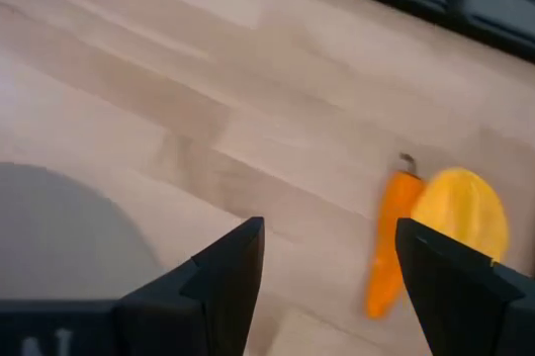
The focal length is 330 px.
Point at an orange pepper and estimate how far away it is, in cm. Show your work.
Position in the image: (405, 187)
Endpoints: (377, 316), (410, 156)
Apparent size = sqrt((410 - 377)**2 + (316 - 156)**2) = 163 px
Real size ~ 14.8 cm
Depth = focal length * real size / apparent size = 330 * 14.8 / 163 = 30.0 cm
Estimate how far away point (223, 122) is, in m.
0.318
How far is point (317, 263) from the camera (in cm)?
28.0
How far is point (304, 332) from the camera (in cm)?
26.3
